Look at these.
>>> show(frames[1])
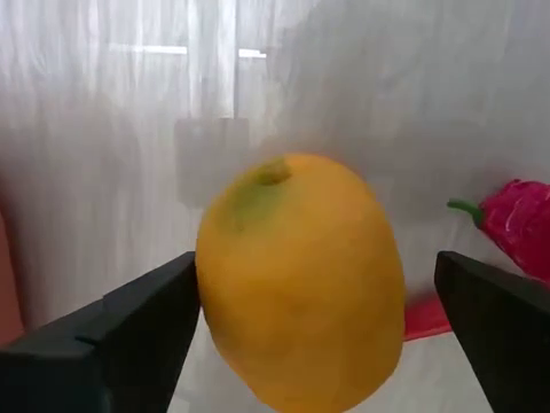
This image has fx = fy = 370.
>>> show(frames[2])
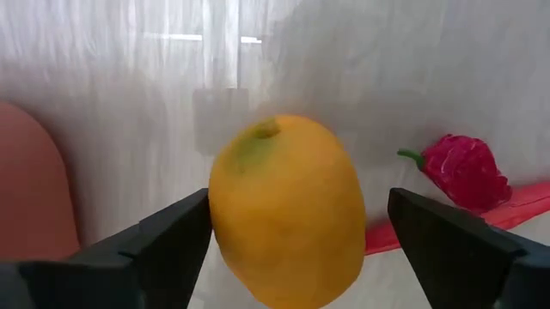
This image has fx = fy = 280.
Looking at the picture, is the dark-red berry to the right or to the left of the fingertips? Right.
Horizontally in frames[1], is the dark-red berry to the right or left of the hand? Right.
